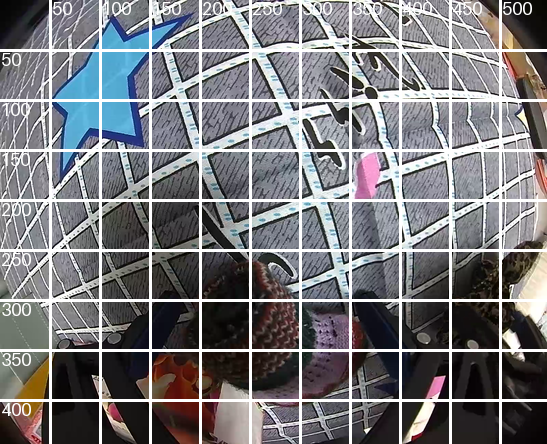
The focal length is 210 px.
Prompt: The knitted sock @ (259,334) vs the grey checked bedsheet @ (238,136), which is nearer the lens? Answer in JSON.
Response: {"answer": "knitted sock"}

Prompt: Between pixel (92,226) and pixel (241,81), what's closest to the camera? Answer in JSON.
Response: {"answer": "pixel (241,81)"}

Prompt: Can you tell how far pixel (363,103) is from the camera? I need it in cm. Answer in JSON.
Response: {"answer_cm": 7.8}

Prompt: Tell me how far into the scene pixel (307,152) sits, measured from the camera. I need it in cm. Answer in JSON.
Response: {"answer_cm": 8.6}

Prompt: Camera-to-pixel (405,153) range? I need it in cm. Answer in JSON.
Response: {"answer_cm": 8.3}

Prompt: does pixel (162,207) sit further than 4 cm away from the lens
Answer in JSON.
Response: {"answer": true}

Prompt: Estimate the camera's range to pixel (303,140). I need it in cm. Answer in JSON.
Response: {"answer_cm": 8.5}

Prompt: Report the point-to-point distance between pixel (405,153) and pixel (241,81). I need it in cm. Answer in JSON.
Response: {"answer_cm": 8.7}

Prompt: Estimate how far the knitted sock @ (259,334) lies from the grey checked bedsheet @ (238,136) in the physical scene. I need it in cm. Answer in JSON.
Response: {"answer_cm": 8.1}

